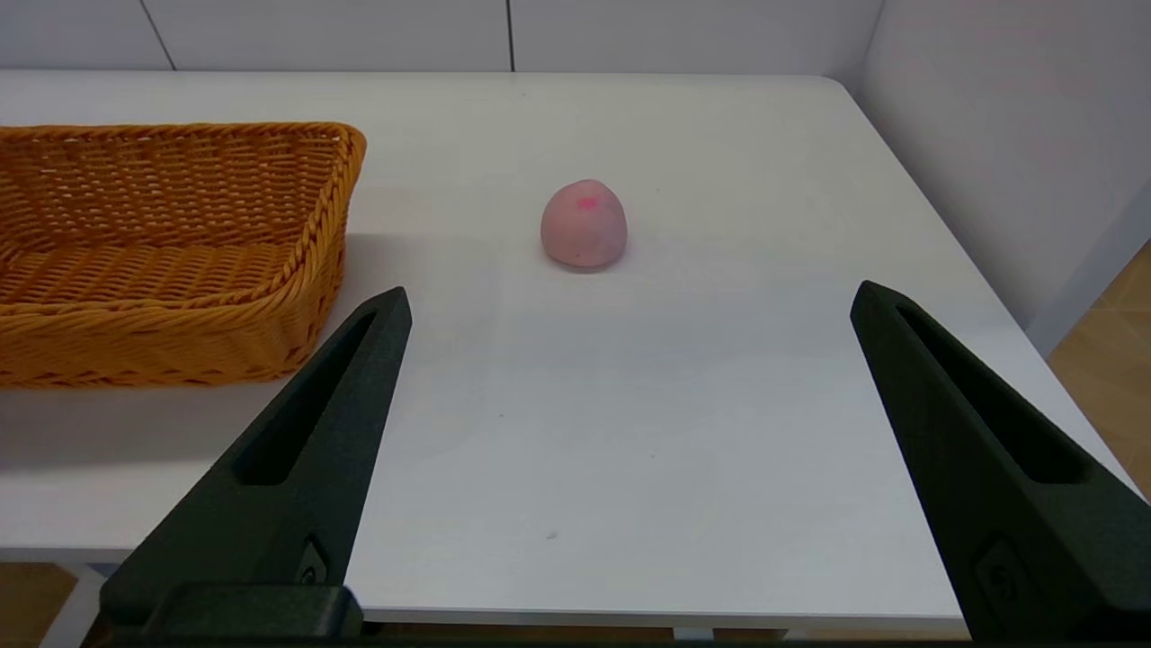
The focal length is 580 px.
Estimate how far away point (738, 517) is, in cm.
26.4
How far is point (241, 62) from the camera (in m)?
0.671
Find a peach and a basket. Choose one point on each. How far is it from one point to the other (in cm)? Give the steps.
Peach: at (584, 222), depth ~ 37.4 cm
Basket: at (170, 260), depth ~ 39.7 cm
Gap across the image ~ 28.5 cm
Depth gap = 39.7 - 37.4 = 2.3 cm
Straight-line distance = sqrt(gap across the image**2 + depth gap**2) = sqrt(28.5**2 + 2.3**2) = 28.6 cm
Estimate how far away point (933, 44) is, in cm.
50.2
